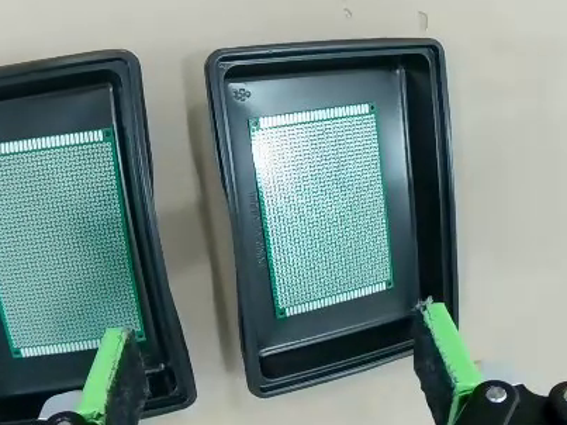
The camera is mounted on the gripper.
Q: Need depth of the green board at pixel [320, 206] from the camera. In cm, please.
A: It's roughly 30.1 cm from the lens.
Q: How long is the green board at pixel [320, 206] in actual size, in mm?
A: Approximately 120 mm.
